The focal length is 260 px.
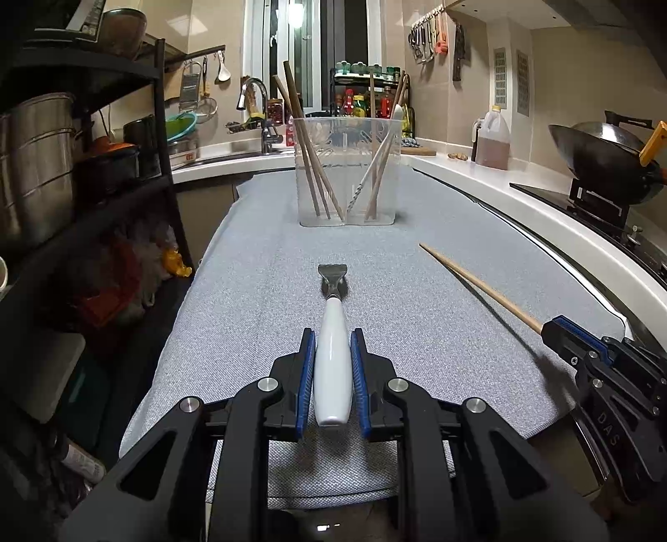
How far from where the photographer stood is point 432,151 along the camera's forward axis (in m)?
0.874

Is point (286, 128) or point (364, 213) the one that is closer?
point (364, 213)

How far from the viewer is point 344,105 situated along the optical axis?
1029 millimetres

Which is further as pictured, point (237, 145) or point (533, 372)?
point (237, 145)

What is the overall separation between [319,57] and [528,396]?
160.0 centimetres

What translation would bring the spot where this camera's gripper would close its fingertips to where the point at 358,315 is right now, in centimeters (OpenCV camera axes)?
(2.0, 0.1, 7.1)

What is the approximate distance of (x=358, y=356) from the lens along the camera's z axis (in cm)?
10.0

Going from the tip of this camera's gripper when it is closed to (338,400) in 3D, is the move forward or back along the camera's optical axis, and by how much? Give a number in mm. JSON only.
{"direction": "back", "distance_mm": 36}

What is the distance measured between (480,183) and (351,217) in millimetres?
314

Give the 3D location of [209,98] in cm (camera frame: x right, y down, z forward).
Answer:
(-66.1, -91.2, 100.6)

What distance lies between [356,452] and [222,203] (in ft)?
2.784

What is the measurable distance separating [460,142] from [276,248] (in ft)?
3.156

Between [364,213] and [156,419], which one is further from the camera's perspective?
[364,213]

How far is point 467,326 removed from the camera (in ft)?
0.611

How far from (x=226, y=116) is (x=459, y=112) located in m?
1.125

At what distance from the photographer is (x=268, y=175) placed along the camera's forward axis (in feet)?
2.358

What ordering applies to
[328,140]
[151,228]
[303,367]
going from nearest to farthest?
[303,367] < [328,140] < [151,228]

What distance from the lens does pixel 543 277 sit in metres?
0.241

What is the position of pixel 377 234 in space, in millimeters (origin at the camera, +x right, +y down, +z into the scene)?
(58, -48, 336)

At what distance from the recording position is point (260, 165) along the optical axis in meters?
0.741

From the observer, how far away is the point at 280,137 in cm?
105.1

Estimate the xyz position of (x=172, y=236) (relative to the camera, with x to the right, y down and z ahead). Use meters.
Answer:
(-0.575, -0.123, 0.774)

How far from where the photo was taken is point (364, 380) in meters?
0.084

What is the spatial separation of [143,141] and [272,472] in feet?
3.423

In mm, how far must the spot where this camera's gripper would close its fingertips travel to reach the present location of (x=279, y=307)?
92

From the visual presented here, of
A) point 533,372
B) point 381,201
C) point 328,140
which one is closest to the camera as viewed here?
point 533,372

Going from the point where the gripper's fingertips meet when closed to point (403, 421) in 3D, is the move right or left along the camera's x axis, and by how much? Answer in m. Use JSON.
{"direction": "right", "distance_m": 0.020}
